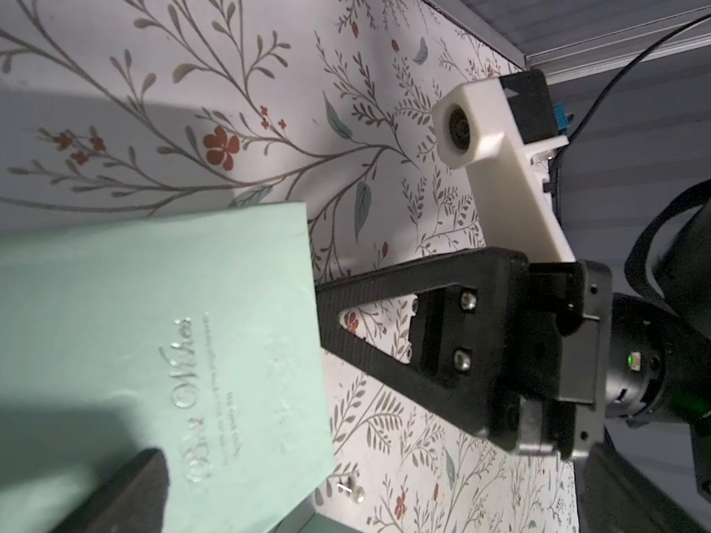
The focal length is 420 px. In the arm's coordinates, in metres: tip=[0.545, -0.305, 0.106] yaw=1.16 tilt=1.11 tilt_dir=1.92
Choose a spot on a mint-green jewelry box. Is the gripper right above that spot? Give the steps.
Mint-green jewelry box: at (100, 342)
Where the gripper would land: (248, 438)
Gap right in the image ≈ -0.042 m
Gap up in the image ≈ 0.025 m
Image right, in the arm's axes = (cos(yaw), sin(yaw)) = (cos(1.16), sin(1.16)) = (0.399, 0.917)
Image up, in the arm's axes = (-sin(yaw), cos(yaw)) = (-0.917, 0.399)
Move = gap right × image right + gap up × image up = -0.042 × (0.399, 0.917) + 0.025 × (-0.917, 0.399) = (-0.040, -0.029) m
New position = tip + move = (0.545, -0.305) + (-0.040, -0.029) = (0.505, -0.334) m
Length of the move = √((-0.040)² + (-0.029)²) = 0.049 m
Lined up (within 0.02 m)? 0.049 ≥ 0.02, so no
